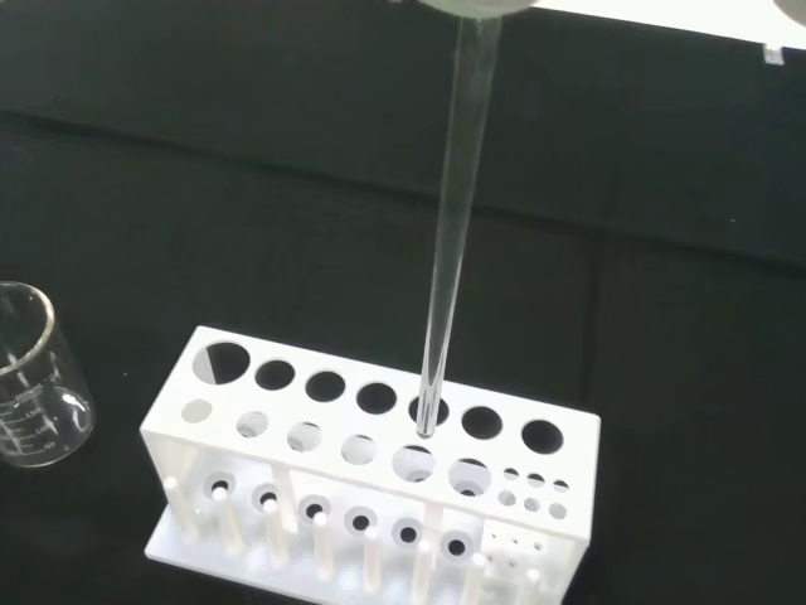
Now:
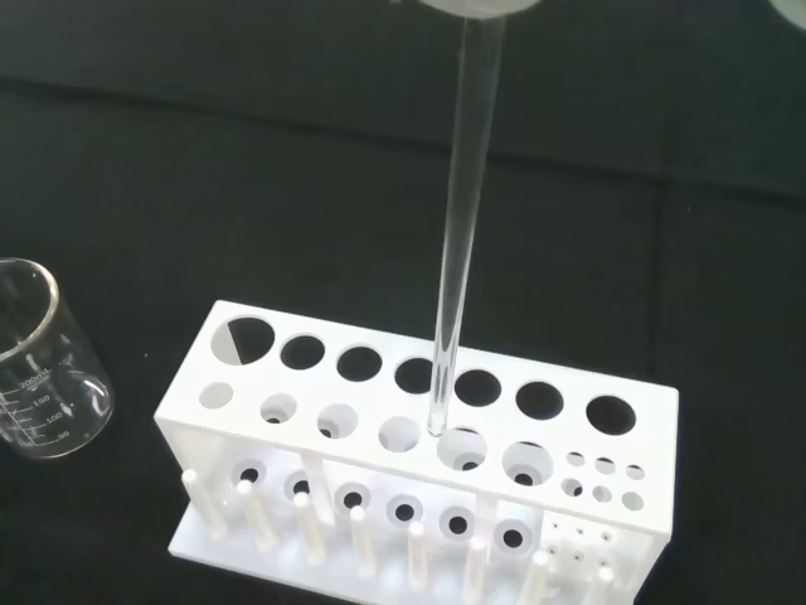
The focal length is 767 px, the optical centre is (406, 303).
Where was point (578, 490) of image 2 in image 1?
[512, 501]
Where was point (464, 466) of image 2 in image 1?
[415, 480]
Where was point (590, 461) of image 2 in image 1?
[523, 476]
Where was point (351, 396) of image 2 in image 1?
[318, 415]
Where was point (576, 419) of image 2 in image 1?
[512, 439]
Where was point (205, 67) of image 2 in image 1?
[187, 108]
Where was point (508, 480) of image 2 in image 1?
[452, 491]
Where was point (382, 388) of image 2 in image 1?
[345, 409]
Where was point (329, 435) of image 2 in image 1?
[296, 449]
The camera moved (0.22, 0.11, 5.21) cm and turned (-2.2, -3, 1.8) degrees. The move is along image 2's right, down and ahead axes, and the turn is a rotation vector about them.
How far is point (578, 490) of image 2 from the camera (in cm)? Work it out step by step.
Same point in image 1: (512, 501)
Lens distortion: small
With the camera's turn undone = (512, 501) rotated by (2.2, 3, -1.8) degrees = (558, 467)
Shift in y = 467 - 490 = -23 px
Pixels from centre = 467 - 303 = 164 px
Depth = (focal length · move down - pixels from centre · move ahead) / shift = (767 · 0.11 - 164 · 5.21) / (-23) = (84.37 - 854.44) / (-23) = -770.07 / (-23) = 33.5 cm
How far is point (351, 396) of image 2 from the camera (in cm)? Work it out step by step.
Same point in image 1: (318, 415)
Lens distortion: small
With the camera's turn undone = (318, 415) rotated by (2.2, 3, -1.8) degrees = (362, 387)
Shift in x = 362 - 351 = 11 px
Pixels from centre = 362 - 406 = -44 px
Depth = (focal length · move right - pixels from centre · move ahead) / shift = (767 · 0.22 - (-44) · 5.21) / 11 = (168.74 - (-229.24)) / 11 = 397.98 / 11 = 36.2 cm
